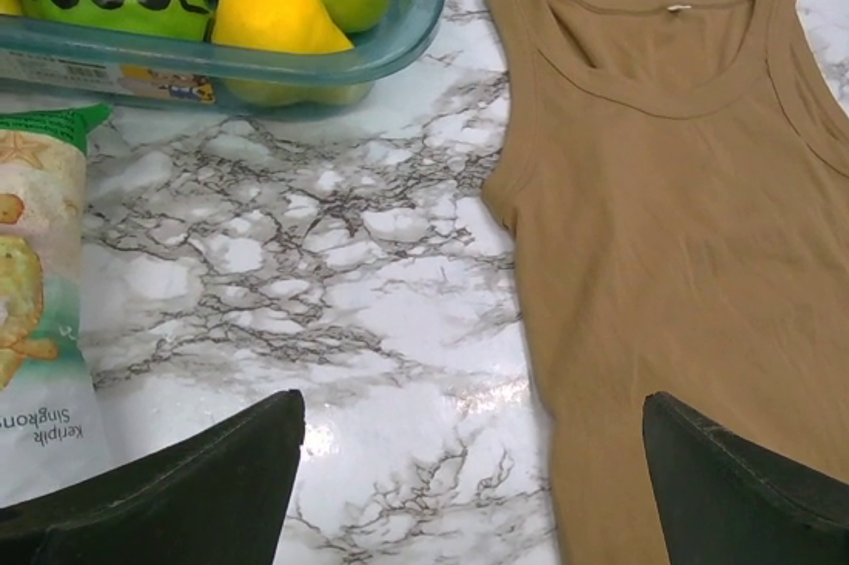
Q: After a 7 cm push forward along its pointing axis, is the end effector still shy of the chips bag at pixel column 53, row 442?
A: no
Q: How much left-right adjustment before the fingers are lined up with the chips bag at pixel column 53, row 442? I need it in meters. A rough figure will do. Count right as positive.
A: -0.17
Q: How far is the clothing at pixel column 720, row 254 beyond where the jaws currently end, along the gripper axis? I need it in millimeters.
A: 229
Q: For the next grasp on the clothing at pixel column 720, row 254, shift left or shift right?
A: right
